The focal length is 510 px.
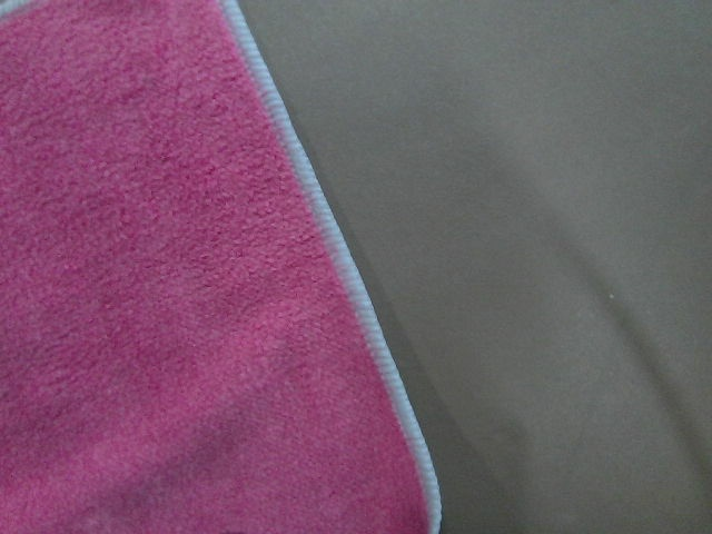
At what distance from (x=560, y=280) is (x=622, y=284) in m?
0.019

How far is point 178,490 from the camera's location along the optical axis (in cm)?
16.9

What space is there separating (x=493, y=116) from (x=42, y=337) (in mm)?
165

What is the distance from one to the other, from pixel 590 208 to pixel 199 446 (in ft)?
0.482

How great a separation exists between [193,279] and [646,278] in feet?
0.476

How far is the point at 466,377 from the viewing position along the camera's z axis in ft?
0.546

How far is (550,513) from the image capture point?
6.53 inches

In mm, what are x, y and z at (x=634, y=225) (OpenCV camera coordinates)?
(87, -13, 162)

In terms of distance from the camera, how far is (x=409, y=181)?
16.6cm

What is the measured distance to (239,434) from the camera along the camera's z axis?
0.548ft

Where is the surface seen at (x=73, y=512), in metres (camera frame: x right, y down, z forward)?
(-0.093, 0.081, 0.168)

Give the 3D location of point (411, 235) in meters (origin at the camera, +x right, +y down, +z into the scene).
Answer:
(0.017, -0.010, 0.166)

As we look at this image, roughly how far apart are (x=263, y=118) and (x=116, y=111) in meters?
0.049

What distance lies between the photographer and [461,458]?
16.7cm

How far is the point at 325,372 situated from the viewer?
0.166 m

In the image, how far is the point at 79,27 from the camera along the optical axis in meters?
0.168

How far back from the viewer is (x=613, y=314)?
0.536ft

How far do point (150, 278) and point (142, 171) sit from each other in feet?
0.114
